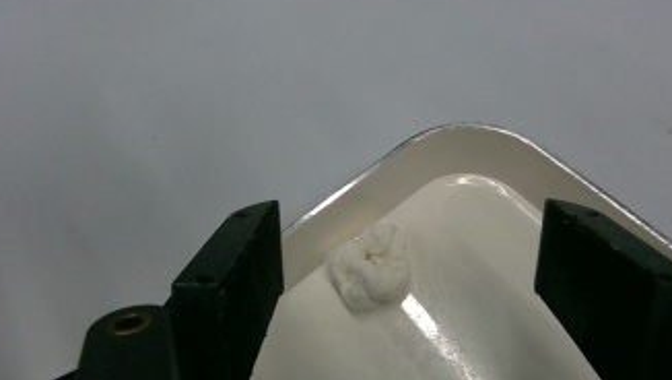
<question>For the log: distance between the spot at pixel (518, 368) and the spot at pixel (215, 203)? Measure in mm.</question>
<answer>114 mm</answer>
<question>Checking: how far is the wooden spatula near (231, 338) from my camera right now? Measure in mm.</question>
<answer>Not visible</answer>
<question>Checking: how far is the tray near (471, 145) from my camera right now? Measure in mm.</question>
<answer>143 mm</answer>
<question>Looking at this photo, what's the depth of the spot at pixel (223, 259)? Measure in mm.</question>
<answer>73 mm</answer>
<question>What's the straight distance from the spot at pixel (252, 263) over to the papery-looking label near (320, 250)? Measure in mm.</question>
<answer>No papery-looking label in this image</answer>
